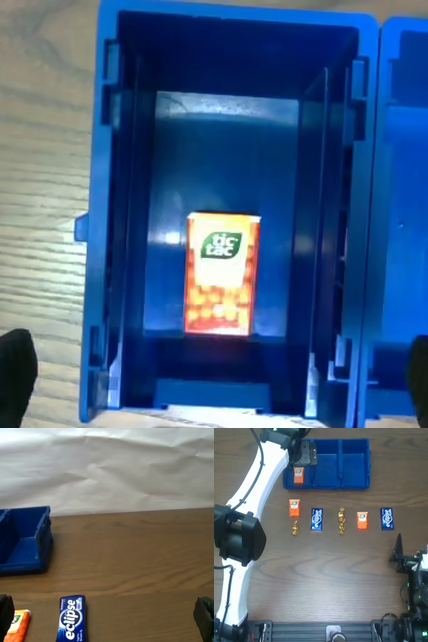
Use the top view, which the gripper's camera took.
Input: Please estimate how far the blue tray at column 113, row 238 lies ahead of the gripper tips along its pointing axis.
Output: About 49mm.
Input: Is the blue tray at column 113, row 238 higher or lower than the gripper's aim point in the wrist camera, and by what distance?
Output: 4mm up.
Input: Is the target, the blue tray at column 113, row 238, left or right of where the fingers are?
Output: Left.
